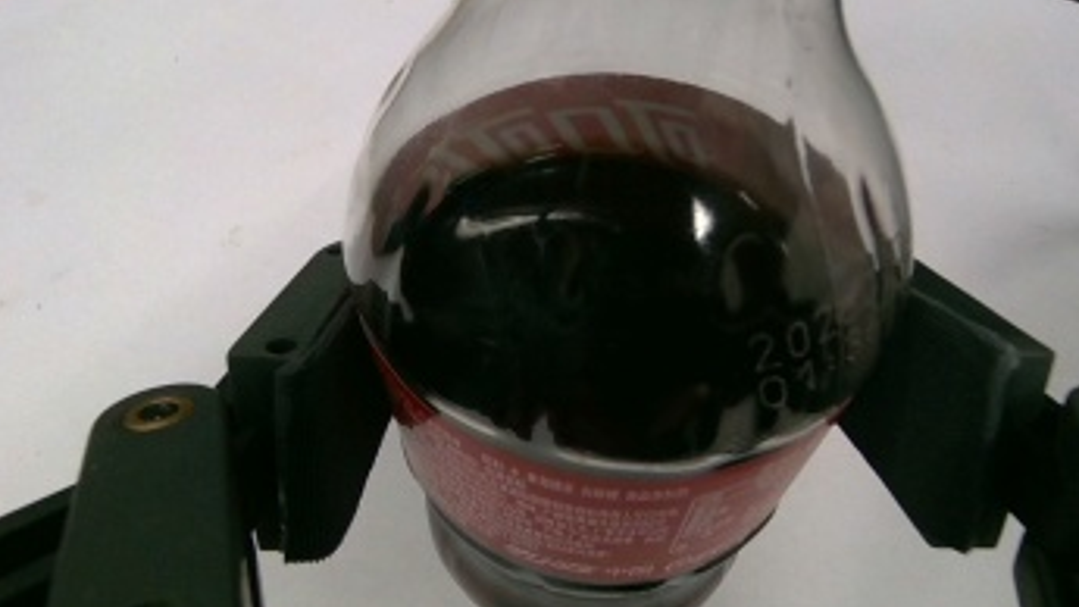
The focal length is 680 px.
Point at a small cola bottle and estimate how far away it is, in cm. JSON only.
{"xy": [627, 245], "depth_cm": 6.7}
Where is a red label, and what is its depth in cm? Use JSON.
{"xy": [595, 527], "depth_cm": 7.9}
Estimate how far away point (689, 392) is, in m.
0.07
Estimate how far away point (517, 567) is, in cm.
9.3
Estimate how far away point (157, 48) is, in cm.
30.8
